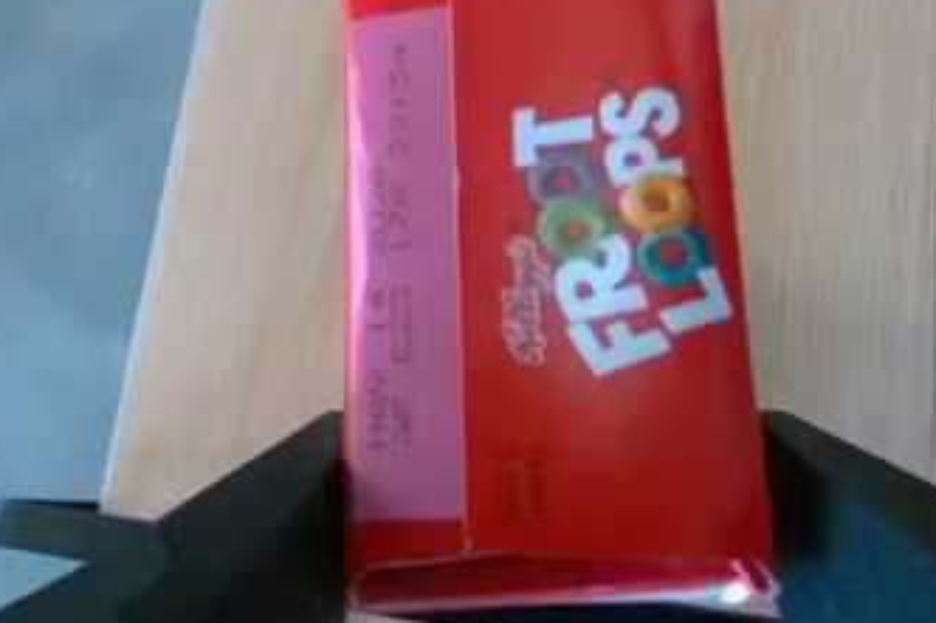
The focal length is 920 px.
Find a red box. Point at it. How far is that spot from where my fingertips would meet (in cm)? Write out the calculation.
Where the fingertips would meet: pixel (571, 457), depth ≈ 11.0 cm
Red box: pixel (556, 477), depth ≈ 9.0 cm
Forward = object depth - fingertip depth = 9.0 - 11.0 = -2.0 cm
Right of the fingertips ≈ -0.3 cm
Down from the fingertips ≈ -0.1 cm
Straight-line distance = sqrt(forward^2 + right^2 + down^2) = sqrt((-2.0)^2 + (-0.3)^2 + (-0.1)^2) = 2.0 cm
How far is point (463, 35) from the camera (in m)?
0.105
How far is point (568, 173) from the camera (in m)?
0.098
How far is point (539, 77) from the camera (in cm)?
10.2
